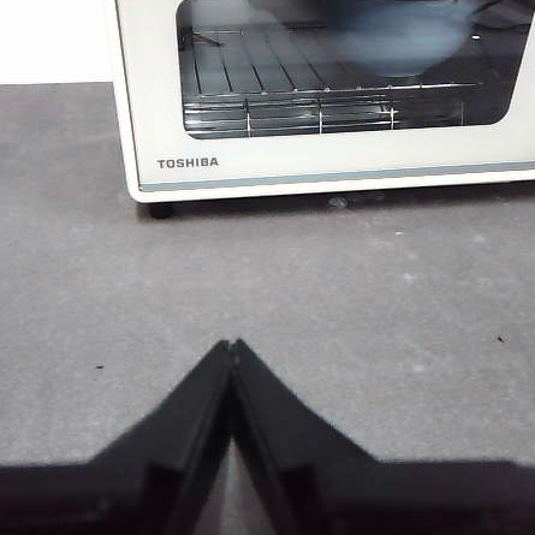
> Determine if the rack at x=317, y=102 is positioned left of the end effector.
No.
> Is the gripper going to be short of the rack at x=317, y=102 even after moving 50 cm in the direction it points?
No.
